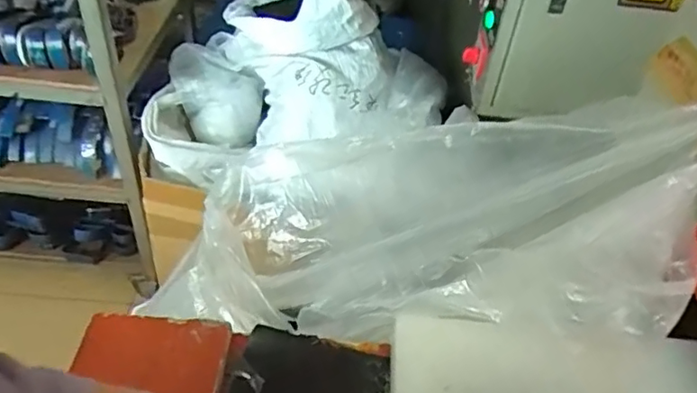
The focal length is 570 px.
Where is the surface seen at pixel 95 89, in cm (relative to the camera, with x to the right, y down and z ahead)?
(-48.6, -20.5, 114.5)

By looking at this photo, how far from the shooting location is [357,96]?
1.255m

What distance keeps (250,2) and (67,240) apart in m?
0.771

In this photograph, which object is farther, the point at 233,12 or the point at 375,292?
the point at 233,12

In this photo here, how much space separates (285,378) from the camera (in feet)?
1.412

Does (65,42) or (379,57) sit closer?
(65,42)

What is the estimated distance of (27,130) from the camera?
1319 mm

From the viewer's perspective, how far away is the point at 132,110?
1.446 meters

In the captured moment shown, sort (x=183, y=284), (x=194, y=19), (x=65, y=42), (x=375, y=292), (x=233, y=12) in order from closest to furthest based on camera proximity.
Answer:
(x=375, y=292) → (x=183, y=284) → (x=65, y=42) → (x=233, y=12) → (x=194, y=19)

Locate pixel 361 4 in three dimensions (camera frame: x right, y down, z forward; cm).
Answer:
(3.1, -42.3, 128.2)

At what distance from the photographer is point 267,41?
4.283ft

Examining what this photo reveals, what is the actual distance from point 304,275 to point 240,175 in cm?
15.6

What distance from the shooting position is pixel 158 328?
0.467m

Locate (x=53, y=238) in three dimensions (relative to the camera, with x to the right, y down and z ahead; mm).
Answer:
(-752, 109, 1509)

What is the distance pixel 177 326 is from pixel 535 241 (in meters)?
0.308

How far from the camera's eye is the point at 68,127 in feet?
4.470

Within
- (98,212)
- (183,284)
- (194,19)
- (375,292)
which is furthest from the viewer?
(194,19)

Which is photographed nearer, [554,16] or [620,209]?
[620,209]

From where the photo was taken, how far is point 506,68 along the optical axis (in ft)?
3.099

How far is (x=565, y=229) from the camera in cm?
46.8

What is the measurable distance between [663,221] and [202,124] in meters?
1.156

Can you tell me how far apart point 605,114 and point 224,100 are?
3.430 ft

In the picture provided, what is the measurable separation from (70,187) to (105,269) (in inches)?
12.20
